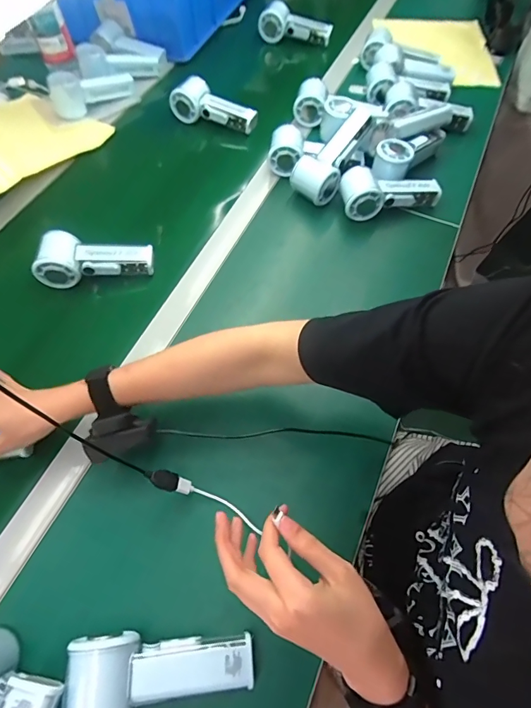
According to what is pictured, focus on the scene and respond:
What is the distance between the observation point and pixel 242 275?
1.887ft

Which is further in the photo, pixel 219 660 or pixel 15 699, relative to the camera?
pixel 219 660

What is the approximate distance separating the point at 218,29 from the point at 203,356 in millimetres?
969

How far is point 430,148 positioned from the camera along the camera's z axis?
2.272 feet

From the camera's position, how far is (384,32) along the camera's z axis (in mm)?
801

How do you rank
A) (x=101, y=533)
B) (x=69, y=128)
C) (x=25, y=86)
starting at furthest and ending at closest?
(x=25, y=86) → (x=69, y=128) → (x=101, y=533)

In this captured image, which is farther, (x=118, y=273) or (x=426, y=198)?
(x=426, y=198)

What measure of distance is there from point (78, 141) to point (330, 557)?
2.470 ft

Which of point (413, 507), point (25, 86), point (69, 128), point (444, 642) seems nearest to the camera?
point (444, 642)

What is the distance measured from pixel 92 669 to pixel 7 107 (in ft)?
3.028

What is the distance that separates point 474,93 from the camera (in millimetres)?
791

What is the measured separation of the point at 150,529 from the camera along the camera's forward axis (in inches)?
17.33

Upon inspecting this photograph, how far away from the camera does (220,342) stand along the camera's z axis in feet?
1.311

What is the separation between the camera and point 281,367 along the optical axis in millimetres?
399

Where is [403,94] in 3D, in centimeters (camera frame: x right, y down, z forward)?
(25.6, -48.1, 76.1)

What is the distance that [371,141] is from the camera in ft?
2.206

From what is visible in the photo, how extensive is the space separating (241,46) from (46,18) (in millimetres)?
469

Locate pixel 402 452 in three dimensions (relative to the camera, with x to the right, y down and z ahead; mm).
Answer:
(213, 153, 637)

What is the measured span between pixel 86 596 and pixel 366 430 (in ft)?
1.104

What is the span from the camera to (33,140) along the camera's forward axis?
705mm

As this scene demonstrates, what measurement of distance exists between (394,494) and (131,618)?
343 millimetres

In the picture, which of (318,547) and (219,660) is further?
(219,660)

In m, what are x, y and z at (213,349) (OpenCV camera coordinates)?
(-0.050, -0.005, 0.398)
